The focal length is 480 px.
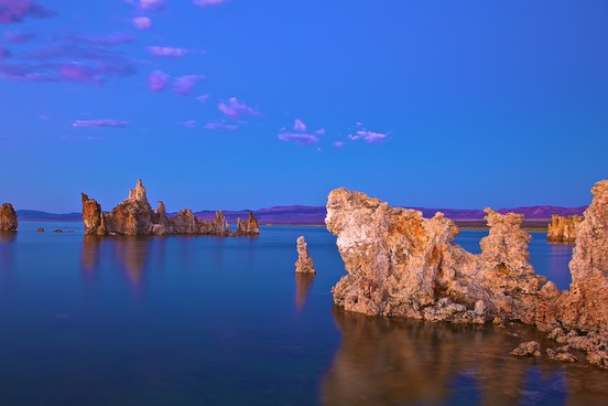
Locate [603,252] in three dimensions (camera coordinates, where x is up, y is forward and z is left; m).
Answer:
(-1.53, 15.28, -9.20)

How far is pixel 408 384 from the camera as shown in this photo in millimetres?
10630

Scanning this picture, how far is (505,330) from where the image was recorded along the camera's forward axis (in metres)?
15.9

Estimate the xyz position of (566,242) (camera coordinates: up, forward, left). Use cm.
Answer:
(-632, 7881, -4178)

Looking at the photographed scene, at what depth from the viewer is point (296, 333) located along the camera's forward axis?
51.0ft

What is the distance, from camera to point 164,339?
14208 millimetres

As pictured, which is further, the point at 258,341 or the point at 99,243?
the point at 99,243

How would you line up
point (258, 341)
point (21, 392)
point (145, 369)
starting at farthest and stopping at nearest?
1. point (258, 341)
2. point (145, 369)
3. point (21, 392)

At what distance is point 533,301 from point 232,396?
12373 mm

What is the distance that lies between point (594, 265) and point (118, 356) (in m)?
14.2

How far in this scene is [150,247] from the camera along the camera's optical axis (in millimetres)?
53512

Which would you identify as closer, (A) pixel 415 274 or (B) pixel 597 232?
(B) pixel 597 232

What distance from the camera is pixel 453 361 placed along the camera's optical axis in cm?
1248

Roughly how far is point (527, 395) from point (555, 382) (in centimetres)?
124

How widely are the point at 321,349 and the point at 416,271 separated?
6.13 meters

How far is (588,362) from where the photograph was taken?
12189 millimetres

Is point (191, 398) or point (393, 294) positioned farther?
point (393, 294)

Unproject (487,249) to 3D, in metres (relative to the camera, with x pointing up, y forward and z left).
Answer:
(-1.78, 18.42, -6.86)

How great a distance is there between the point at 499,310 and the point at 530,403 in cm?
810

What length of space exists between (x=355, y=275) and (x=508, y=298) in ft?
19.0

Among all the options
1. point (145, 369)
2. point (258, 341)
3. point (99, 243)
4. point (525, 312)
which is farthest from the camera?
point (99, 243)

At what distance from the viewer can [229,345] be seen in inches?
541

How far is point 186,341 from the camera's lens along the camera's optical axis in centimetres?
1404
